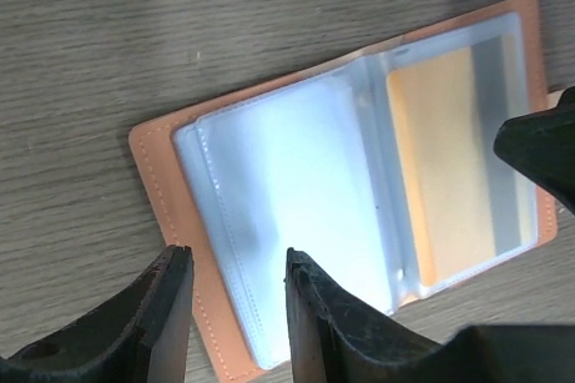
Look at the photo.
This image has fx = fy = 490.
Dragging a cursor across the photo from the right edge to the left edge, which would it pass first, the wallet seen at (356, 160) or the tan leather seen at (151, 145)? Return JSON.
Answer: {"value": "the wallet"}
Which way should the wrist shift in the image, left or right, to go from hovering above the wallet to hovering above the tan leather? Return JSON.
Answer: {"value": "left"}
